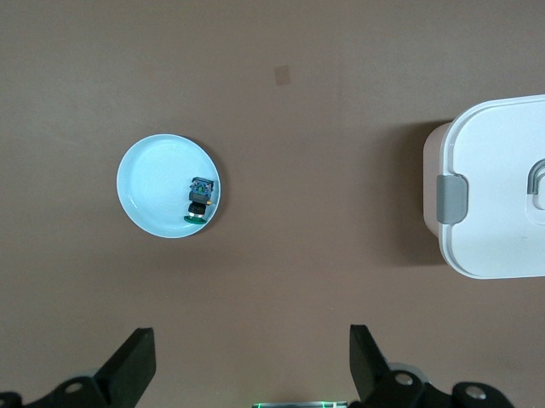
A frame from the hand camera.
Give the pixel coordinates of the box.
(502, 170)
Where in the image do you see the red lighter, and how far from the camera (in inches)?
This photo doesn't show any red lighter.
